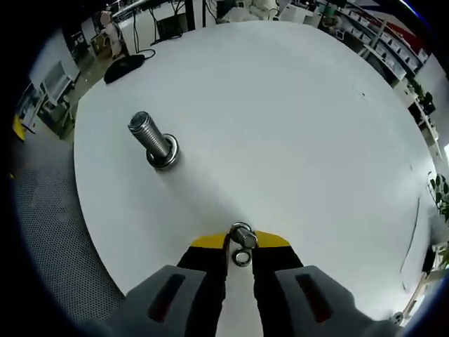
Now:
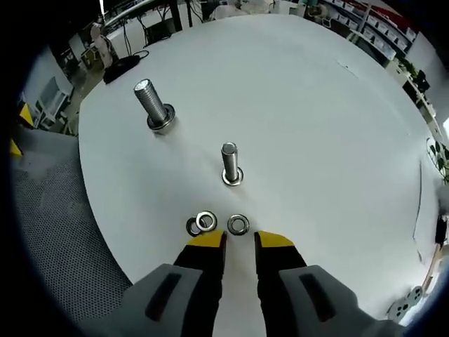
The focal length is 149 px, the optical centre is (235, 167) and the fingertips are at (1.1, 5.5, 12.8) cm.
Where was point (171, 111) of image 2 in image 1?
[174, 144]
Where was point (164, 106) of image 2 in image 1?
[166, 137]
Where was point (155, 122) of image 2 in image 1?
[156, 157]
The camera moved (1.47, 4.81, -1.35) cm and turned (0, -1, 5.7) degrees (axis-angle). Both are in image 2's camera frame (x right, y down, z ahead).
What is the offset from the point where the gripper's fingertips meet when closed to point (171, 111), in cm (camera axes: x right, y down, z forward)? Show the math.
Match in image 1: (174, 144)
Lens distortion: too large to triangulate
Depth by eye: about 15.0 cm
Right of the camera: about -7.3 cm
Down from the camera: about -6.5 cm
From the fingertips = (right, down, depth) - fingertips = (-7.3, -6.5, 15.0) - (1.1, 5.5, 12.8) = (-8.4, -12.0, 2.2) cm
Would closing now pinch that exact spot? no
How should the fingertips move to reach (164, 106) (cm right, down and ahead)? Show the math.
Match in image 1: (166, 137)
Lens distortion: too large to triangulate
Depth by eye: about 15.3 cm
Right of the camera: about -8.5 cm
Down from the camera: about -7.4 cm
From the fingertips = (right, down, depth) - fingertips = (-8.5, -7.4, 15.3) - (1.1, 5.5, 12.8) = (-9.6, -12.9, 2.5) cm
Would closing now pinch that exact spot? no
